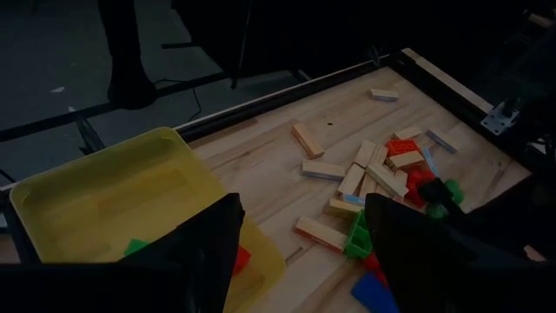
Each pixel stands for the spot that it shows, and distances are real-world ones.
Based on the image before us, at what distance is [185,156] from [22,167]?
4.302ft

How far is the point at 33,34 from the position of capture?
1766mm

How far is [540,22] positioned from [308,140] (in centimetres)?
264.0

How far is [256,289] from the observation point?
0.34m

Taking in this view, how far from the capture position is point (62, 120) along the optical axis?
1427 millimetres

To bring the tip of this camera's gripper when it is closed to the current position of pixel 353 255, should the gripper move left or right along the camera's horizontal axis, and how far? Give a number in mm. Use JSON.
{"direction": "right", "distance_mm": 93}

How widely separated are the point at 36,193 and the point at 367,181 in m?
0.47

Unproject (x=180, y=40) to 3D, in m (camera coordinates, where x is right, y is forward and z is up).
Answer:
(-0.751, 2.110, 0.895)

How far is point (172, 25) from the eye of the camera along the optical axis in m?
2.21

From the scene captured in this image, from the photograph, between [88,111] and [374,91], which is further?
[88,111]

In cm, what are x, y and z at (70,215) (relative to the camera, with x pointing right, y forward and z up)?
(-26.1, 34.7, -7.0)

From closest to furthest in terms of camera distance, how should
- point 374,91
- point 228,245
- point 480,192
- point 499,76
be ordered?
point 228,245 → point 480,192 → point 374,91 → point 499,76

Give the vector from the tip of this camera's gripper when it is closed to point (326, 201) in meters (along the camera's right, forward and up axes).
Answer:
(0.065, 0.349, -0.050)

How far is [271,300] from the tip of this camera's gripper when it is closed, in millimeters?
283

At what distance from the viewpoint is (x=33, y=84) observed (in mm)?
1525

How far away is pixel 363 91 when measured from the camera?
0.69m

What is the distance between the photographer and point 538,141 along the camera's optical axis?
678mm

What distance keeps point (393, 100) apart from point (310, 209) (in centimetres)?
41.0

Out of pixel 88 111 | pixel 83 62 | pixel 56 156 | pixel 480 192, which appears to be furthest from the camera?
pixel 83 62

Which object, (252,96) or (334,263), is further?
(252,96)

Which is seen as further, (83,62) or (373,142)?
(83,62)

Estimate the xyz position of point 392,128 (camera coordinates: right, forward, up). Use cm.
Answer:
(25.0, 62.4, 6.9)

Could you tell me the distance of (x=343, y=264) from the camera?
39.7 centimetres

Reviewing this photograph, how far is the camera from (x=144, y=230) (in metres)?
0.36

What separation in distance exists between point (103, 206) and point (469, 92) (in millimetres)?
938

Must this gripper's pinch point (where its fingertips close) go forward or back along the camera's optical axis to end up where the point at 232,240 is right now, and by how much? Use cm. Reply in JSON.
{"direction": "back", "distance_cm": 1.8}

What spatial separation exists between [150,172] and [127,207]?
6.0cm
